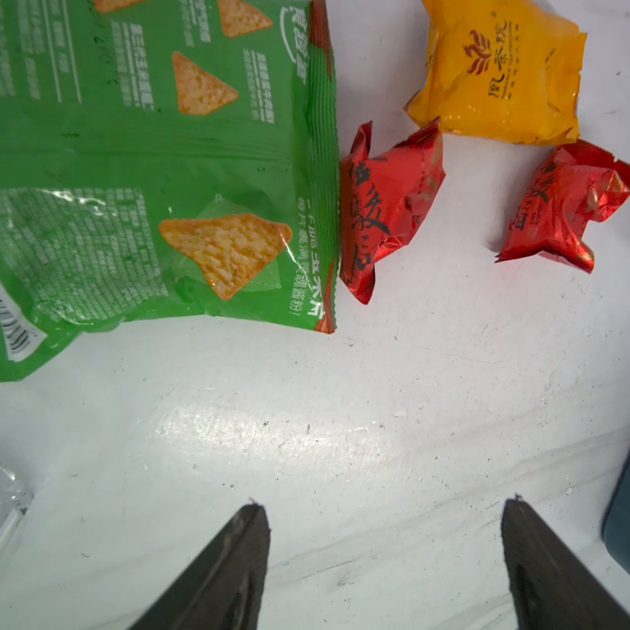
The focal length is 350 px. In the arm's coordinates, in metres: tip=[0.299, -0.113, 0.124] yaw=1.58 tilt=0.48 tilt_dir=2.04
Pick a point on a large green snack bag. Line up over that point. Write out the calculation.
Large green snack bag: pixel (131, 151)
Going straight down, the gripper lands at: (283, 366)
Gap right in the picture ≈ -0.049 m
Gap up in the picture ≈ 0.090 m
Picture right, in the arm's axes = (cos(yaw), sin(yaw)) = (cos(1.58), sin(1.58)) = (-0.009, 1.000)
Picture up, in the arm's axes = (-sin(yaw), cos(yaw)) = (-1.000, -0.009)
Move = gap right * picture right + gap up * picture up = -0.049 * (-0.009, 1.000) + 0.090 * (-1.000, -0.009) = (-0.090, -0.050) m
New position = tip + move = (0.299, -0.113) + (-0.090, -0.050) = (0.209, -0.163) m
Distance to move = sqrt((-0.090)^2 + (-0.050)^2) = 0.103 m
Already lined up (within 0.02 m)? 0.103 >= 0.02, so no
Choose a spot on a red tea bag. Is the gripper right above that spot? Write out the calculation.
Red tea bag: pixel (394, 182)
Going straight down, the gripper lands at: (283, 366)
Gap right in the picture ≈ 0.041 m
Gap up in the picture ≈ 0.085 m
Picture right, in the arm's axes = (cos(yaw), sin(yaw)) = (cos(1.58), sin(1.58)) = (-0.009, 1.000)
Picture up, in the arm's axes = (-sin(yaw), cos(yaw)) = (-1.000, -0.009)
Move = gap right * picture right + gap up * picture up = 0.041 * (-0.009, 1.000) + 0.085 * (-1.000, -0.009) = (-0.085, 0.040) m
New position = tip + move = (0.299, -0.113) + (-0.085, 0.040) = (0.214, -0.073) m
Distance to move = sqrt((-0.085)^2 + 0.040^2) = 0.094 m
Lined up (within 0.02 m)? 0.094 >= 0.02, so no
